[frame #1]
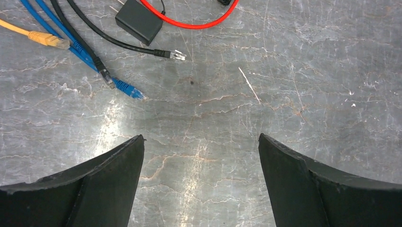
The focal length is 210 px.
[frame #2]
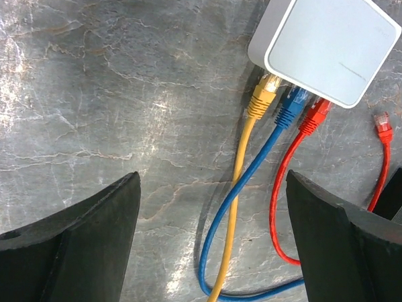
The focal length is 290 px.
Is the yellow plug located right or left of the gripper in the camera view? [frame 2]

right

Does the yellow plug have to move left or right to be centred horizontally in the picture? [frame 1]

right

